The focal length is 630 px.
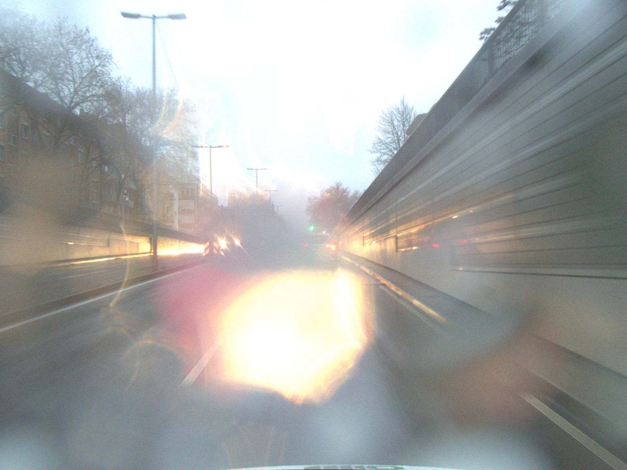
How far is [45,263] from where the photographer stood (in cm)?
3369

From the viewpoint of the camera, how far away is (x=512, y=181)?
9.24m

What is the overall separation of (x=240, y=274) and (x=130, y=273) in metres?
29.1

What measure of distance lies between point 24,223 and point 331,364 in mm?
28144

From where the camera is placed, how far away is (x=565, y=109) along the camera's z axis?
730 cm

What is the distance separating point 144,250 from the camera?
54.3 metres

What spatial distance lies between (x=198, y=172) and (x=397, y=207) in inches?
715

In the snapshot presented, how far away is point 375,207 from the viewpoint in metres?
28.1

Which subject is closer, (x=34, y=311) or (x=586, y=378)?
(x=586, y=378)

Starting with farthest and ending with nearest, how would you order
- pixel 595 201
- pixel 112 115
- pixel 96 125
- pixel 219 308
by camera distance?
pixel 112 115 > pixel 96 125 > pixel 219 308 > pixel 595 201

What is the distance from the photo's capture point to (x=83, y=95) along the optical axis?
4943cm

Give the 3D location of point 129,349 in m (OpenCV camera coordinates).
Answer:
(-2.31, 1.37, 7.98)

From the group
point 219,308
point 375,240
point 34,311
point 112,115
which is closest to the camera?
point 34,311

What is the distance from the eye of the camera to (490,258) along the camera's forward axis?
10496 mm

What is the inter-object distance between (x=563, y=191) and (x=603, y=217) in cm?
102

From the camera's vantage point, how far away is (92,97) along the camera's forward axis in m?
49.6

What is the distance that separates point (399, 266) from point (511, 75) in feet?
39.7

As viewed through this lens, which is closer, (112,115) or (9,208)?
(9,208)

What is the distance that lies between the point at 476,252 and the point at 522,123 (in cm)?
322

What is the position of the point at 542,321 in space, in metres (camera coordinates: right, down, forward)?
(2.90, 1.05, 7.98)

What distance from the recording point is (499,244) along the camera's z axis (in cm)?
985

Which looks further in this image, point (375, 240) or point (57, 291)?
point (375, 240)

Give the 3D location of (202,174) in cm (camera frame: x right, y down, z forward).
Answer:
(-670, -347, 3834)
